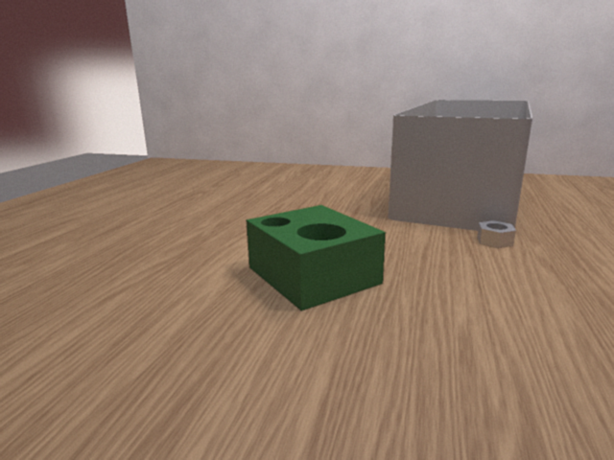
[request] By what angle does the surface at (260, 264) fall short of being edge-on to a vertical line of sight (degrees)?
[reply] 0°
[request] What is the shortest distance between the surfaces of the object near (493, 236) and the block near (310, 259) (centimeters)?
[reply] 17 centimeters
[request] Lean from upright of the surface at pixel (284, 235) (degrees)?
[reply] 90°
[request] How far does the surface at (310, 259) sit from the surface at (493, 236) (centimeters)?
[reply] 26 centimeters
